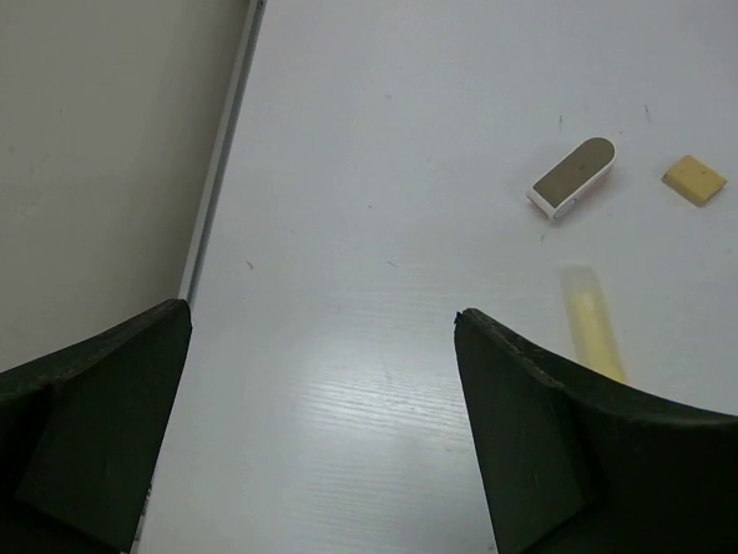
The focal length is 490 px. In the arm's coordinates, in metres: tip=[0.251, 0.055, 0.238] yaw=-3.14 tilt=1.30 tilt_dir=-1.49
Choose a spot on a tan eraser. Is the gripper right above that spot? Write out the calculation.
Tan eraser: at (690, 176)
Going straight down, the gripper lands at: (414, 404)
Error right in the picture ≈ 0.207 m
Error up in the picture ≈ 0.150 m
Picture right, in the arm's axes = (cos(yaw), sin(yaw)) = (cos(-3.14), sin(-3.14)) = (-1.000, -0.002)
Picture up, in the arm's axes = (-sin(yaw), cos(yaw)) = (0.002, -1.000)
Move = error right * picture right + error up * picture up = 0.207 * (-1.000, -0.002) + 0.150 * (0.002, -1.000) = (-0.207, -0.150) m
Goal = tip + move = (0.251, 0.055) + (-0.207, -0.150) = (0.044, -0.095) m
Length of the move = sqrt((-0.207)^2 + (-0.150)^2) = 0.256 m
Lined up (within 0.02 m)? 0.256 >= 0.02, so no
